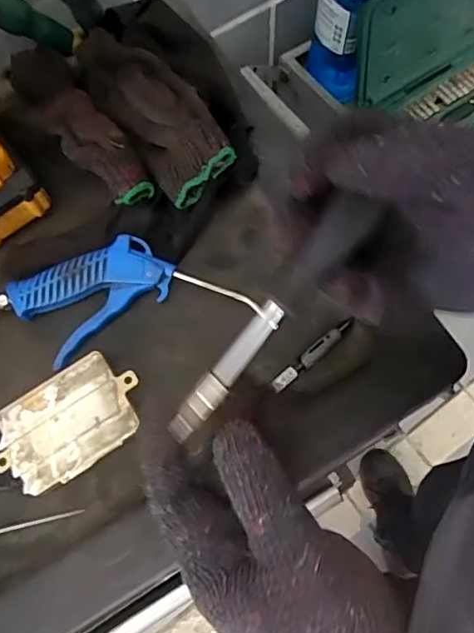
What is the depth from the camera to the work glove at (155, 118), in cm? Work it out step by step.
Edges: (93, 29), (210, 180)
Physical span across the line of sight ≈ 16.8 cm
Span in the image = √((210 − 93)² + (180 − 29)²) = 191 px
Focal length ≈ 510 px
Distance = focal length × physical span / span in the image = 510 × 16.8 / 191 = 44.9 cm
